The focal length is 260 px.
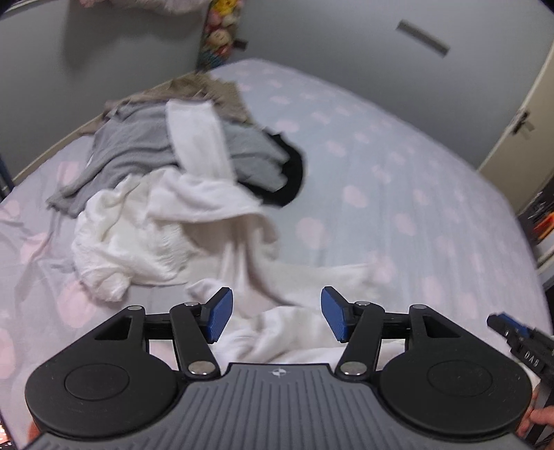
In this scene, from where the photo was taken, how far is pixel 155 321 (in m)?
0.086

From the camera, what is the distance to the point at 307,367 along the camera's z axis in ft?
0.199

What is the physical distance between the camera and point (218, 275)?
14.47 inches

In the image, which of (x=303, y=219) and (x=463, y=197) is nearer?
(x=303, y=219)

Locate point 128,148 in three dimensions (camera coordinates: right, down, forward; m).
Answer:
(-0.246, -0.131, 0.350)

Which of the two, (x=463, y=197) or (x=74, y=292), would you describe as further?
(x=463, y=197)

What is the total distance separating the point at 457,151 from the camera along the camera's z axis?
5.502 feet

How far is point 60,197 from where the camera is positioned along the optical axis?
334 mm

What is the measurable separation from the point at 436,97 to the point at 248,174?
1893 mm

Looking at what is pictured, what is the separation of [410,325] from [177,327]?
0.084 meters

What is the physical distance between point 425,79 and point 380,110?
85.6 centimetres

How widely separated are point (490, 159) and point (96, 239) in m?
2.396

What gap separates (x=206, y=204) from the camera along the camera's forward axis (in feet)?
1.115

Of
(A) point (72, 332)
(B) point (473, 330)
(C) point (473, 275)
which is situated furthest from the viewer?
(C) point (473, 275)

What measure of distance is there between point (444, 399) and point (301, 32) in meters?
2.181

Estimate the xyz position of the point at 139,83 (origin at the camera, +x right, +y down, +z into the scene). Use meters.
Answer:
(-0.951, -0.994, 1.347)

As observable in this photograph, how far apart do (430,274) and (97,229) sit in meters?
0.638

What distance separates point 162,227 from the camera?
329 mm

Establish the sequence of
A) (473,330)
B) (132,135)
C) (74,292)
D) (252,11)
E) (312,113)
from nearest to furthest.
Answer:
(74,292), (132,135), (473,330), (312,113), (252,11)

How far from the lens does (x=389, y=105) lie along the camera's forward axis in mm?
1700

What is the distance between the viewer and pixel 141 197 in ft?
1.134

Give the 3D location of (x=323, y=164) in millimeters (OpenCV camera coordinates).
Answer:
(110, -161, 620)

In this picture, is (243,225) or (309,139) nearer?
(243,225)
